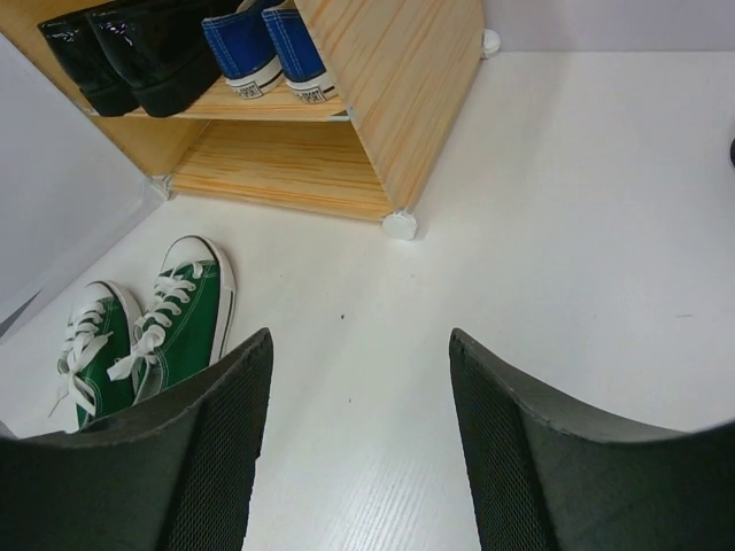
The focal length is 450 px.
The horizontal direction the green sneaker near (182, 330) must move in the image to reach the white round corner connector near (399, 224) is right.
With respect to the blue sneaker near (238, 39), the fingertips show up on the right side of the frame.
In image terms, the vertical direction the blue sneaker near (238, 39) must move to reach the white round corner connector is down.
